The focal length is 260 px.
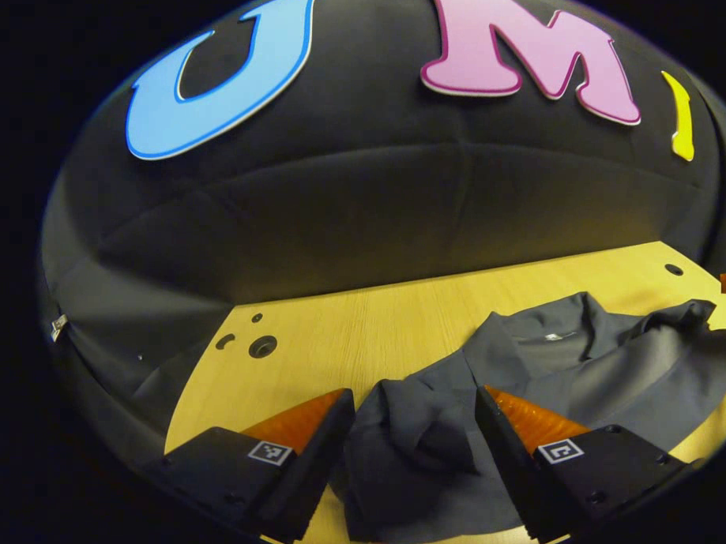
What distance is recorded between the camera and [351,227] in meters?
0.342

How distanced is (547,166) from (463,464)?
411 mm

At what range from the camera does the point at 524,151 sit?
24.0 cm

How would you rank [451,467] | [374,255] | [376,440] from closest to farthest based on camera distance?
[451,467] < [376,440] < [374,255]

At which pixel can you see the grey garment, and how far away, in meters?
(588, 362), 0.187 meters

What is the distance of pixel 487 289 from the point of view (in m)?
0.363

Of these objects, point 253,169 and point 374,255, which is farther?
point 374,255

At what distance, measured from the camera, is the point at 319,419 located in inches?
4.18

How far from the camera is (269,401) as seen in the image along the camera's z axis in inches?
10.59

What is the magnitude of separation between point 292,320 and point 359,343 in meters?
0.141

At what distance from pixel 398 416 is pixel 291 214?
0.301 m

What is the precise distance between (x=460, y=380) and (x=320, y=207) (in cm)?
29.1

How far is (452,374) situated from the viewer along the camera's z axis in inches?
9.61

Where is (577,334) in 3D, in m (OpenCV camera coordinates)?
(0.267, 0.090, 0.225)

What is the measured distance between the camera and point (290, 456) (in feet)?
0.217

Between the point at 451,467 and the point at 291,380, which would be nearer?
the point at 451,467

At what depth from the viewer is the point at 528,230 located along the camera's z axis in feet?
1.091

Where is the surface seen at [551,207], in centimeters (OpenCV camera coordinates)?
(27.9, -11.9, 29.5)
